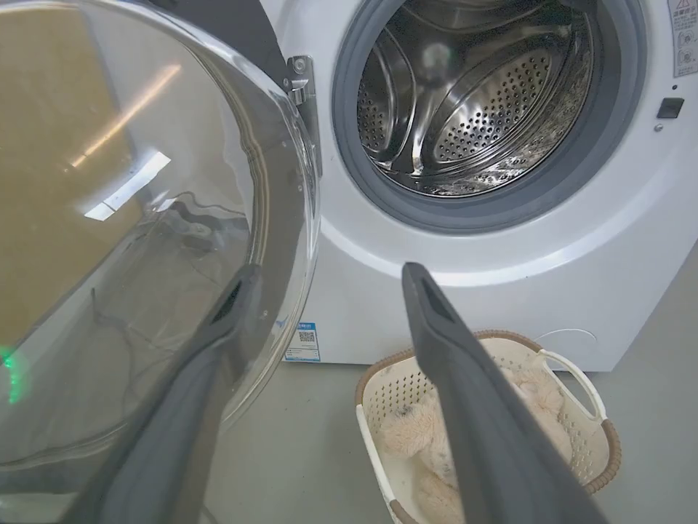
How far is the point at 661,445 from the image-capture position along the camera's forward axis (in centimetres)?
56.2

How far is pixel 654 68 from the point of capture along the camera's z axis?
359 mm

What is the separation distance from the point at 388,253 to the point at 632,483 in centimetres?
49.6

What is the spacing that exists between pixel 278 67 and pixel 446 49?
1.641 feet

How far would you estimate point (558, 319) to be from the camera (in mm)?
563

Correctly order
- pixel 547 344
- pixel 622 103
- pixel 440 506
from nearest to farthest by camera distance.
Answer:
1. pixel 622 103
2. pixel 440 506
3. pixel 547 344

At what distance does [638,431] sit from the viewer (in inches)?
22.86

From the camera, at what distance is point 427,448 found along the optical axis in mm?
489

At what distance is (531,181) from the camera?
0.473 meters

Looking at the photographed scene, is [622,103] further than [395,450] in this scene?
No

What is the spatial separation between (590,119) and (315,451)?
2.012 ft

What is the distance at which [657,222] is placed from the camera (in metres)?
0.447

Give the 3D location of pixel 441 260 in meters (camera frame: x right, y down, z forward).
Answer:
(0.136, -0.002, 0.529)

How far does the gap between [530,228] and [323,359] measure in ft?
1.370

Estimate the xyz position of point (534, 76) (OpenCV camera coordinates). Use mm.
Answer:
(344, -346, 650)

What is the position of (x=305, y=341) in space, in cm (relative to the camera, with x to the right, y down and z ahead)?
(-8.0, 14.3, 64.2)

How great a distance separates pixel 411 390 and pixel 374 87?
577 mm

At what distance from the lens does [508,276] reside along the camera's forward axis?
20.57 inches

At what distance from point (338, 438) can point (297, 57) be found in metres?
0.565

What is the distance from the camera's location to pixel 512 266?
1.718 ft

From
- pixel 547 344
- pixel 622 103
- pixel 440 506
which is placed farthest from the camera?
pixel 547 344

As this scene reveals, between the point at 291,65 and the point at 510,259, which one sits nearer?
the point at 291,65
